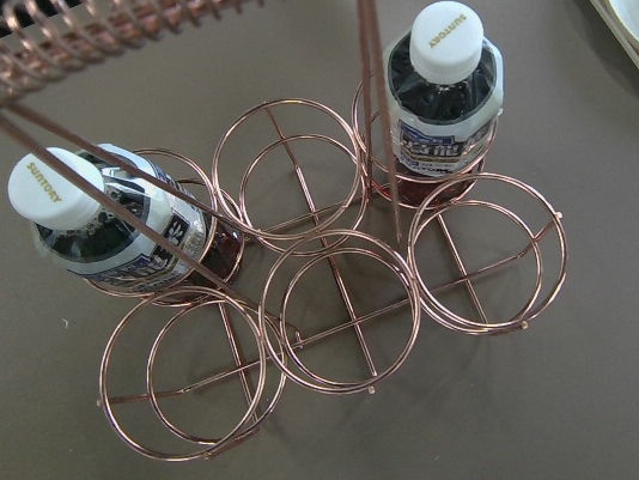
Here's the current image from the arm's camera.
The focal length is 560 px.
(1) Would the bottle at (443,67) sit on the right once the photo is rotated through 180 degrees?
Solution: No.
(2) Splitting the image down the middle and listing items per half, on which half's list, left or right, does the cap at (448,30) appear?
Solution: Right.
